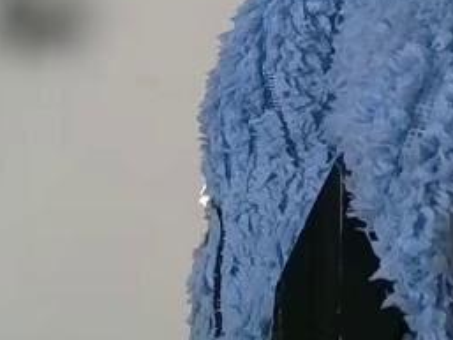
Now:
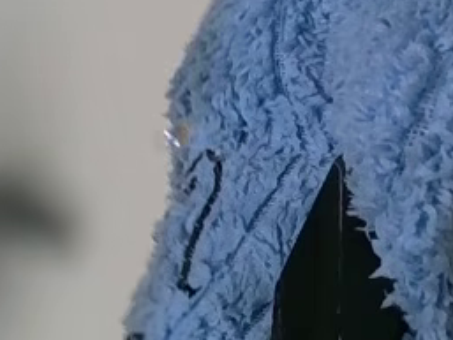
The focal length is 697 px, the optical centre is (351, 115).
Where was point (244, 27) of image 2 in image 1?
moved
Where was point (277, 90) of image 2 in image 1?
moved
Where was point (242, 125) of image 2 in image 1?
moved
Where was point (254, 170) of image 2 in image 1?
moved
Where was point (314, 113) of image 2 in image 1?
moved
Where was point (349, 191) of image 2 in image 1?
on the gripper
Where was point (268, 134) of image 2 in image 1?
moved
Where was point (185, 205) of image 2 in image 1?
moved
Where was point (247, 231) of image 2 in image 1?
moved
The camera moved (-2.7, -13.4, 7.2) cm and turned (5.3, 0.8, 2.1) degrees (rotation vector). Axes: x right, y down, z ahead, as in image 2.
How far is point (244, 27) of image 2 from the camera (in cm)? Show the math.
Same point in image 1: it moved, so can't triangulate
Depth ≈ 12.1 cm
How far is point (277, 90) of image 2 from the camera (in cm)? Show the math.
Same point in image 1: it moved, so can't triangulate
Depth ≈ 11.4 cm
